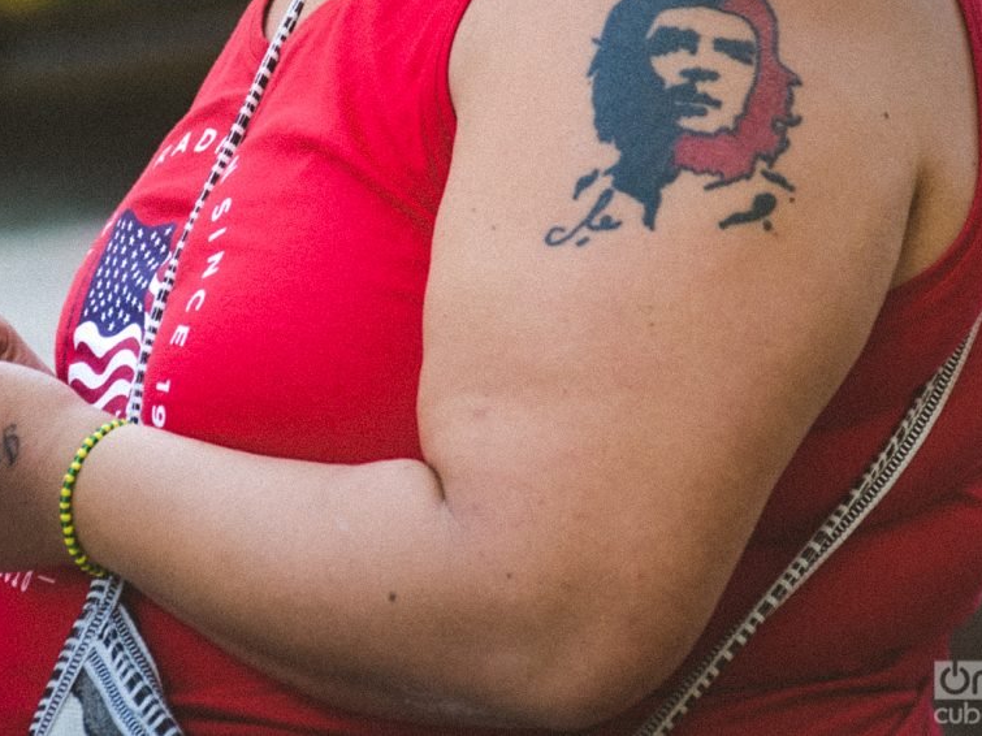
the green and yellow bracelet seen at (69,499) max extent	2.5 in
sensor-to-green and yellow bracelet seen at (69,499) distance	39.0 in
